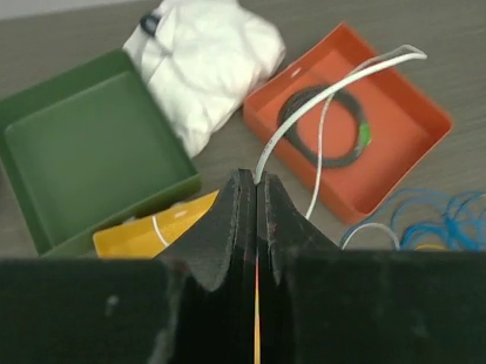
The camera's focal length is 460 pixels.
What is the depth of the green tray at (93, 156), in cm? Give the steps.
True size ≈ 18.8 cm
Edges: (13, 189), (167, 122)
Size in pixels = √((167 − 13)² + (189 − 122)²) = 168 px
Distance from the camera = focal length × true size / size in pixels = 460 × 18.8 / 168 = 51.5 cm
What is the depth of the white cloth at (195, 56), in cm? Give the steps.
True size ≈ 14.7 cm
Edges: (159, 22), (242, 100)
Size in pixels = √((242 − 159)² + (100 − 22)²) = 114 px
Distance from the camera = focal length × true size / size in pixels = 460 × 14.7 / 114 = 59.3 cm
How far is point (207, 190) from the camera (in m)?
0.567
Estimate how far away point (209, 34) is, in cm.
58.4
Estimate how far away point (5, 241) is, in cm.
51.8
